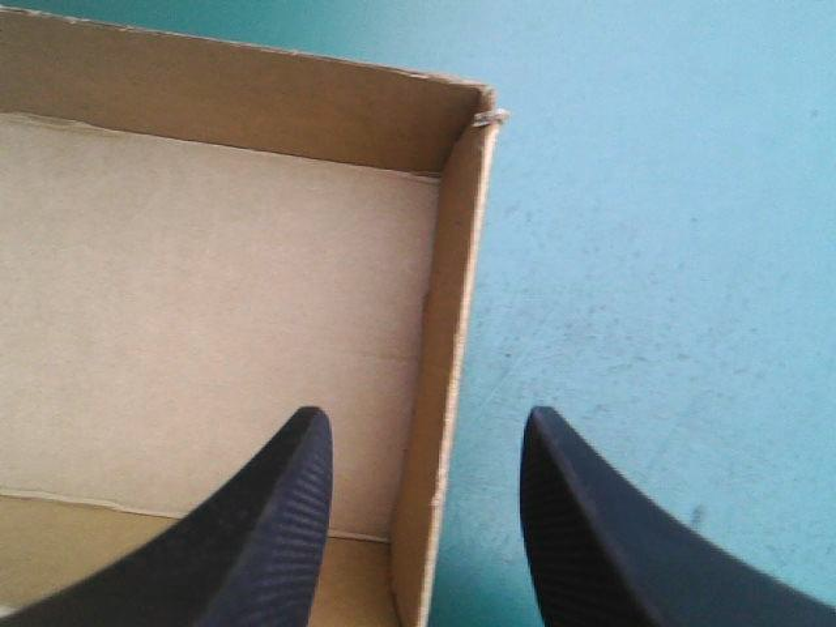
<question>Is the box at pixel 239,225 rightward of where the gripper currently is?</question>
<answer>No</answer>
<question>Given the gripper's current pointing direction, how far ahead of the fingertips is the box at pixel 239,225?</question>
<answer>~18.8 centimetres</answer>
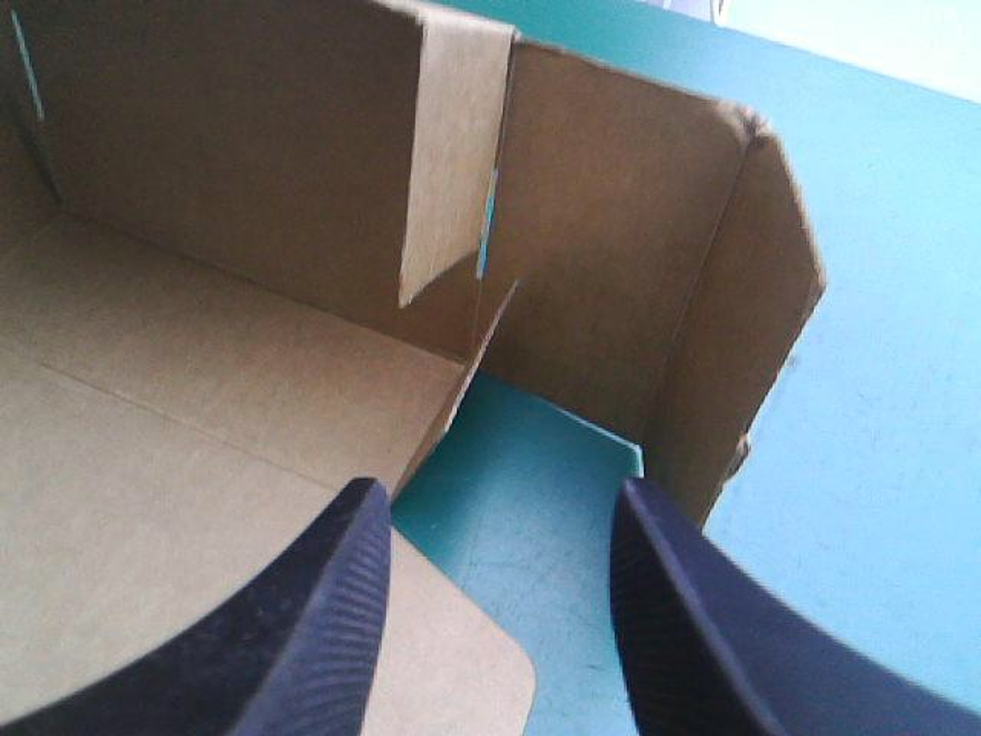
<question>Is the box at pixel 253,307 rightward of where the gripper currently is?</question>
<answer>No</answer>
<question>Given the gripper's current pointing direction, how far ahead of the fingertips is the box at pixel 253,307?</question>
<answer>~31.2 centimetres</answer>
